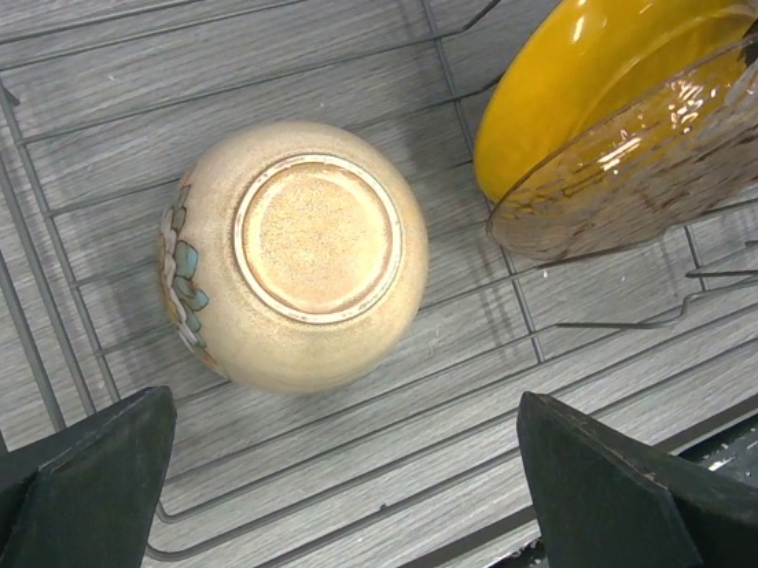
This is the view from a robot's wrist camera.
How much do the fingers need to go left or right to get in line with the beige bowl near <291, 227>? -> Left by 0.018 m.
Please check if the fingers are aligned to the dish rack near <81, 109> within 0.05 m. (Y/N) -> N.
Please say if the yellow plate near <607, 48> is on the left or right of the tool. -> Right.
